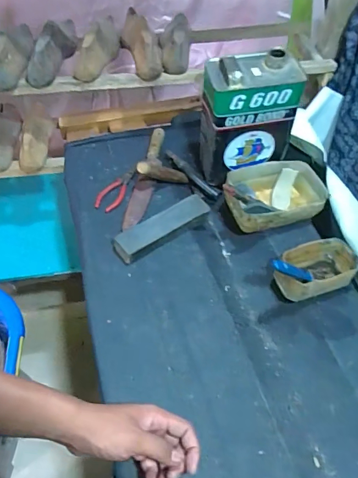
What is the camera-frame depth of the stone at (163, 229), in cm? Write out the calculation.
Opposite edges: (116, 253), (203, 198)
Real size across the view ≈ 19.5 cm
Size in the image = √((203 - 116)² + (253 - 198)²) = 103 px
Focal length ≈ 400 px
Distance = focal length × real size / size in the image = 400 × 19.5 / 103 = 75.7 cm
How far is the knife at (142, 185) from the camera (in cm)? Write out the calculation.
Opposite edges: (162, 129), (127, 229)
Real size across the view ≈ 22.8 cm
Size in the image = √((162 - 127)² + (229 - 129)²) = 106 px
Distance = focal length × real size / size in the image = 400 × 22.8 / 106 = 86.0 cm
